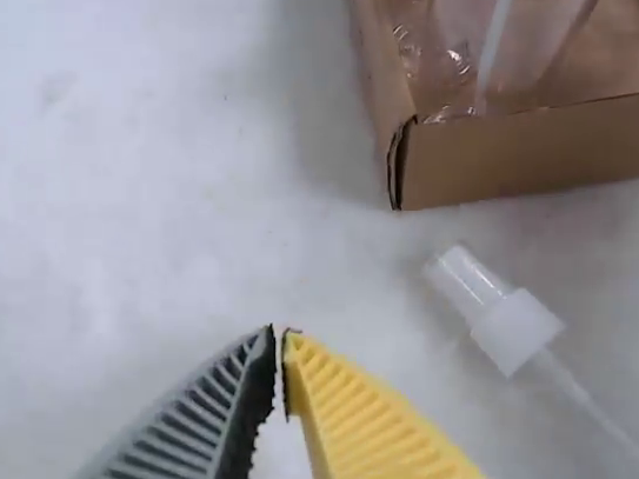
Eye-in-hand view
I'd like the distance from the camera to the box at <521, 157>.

Around 0.170 meters.

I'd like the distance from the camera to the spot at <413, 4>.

Around 0.240 meters.

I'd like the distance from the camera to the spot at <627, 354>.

Around 0.167 meters.

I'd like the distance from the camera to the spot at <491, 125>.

Around 0.151 meters.

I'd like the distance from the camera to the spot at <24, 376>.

Around 0.176 meters.

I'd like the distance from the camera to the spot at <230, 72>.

Around 0.233 meters.

